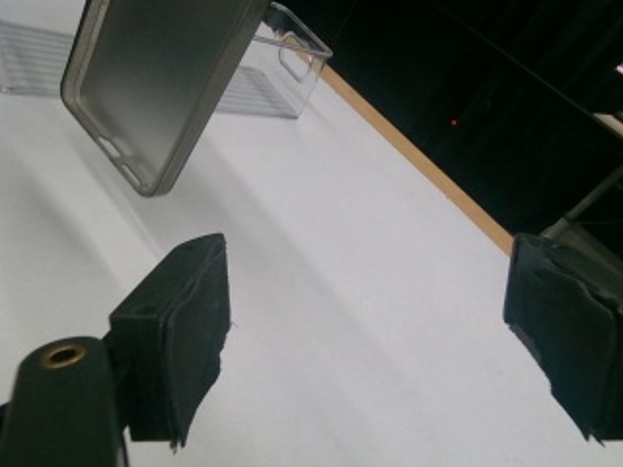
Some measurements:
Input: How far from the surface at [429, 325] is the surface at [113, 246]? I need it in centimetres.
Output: Around 20.6 centimetres, point to point.
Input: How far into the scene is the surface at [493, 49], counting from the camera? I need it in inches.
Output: It's about 42.5 inches away.
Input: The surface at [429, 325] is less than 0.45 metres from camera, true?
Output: Yes.
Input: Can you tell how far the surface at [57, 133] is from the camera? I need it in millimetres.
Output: Maybe 272 millimetres.
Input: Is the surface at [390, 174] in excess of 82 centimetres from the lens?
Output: No.
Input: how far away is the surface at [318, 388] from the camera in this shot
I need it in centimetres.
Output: Looks like 22.0 centimetres.
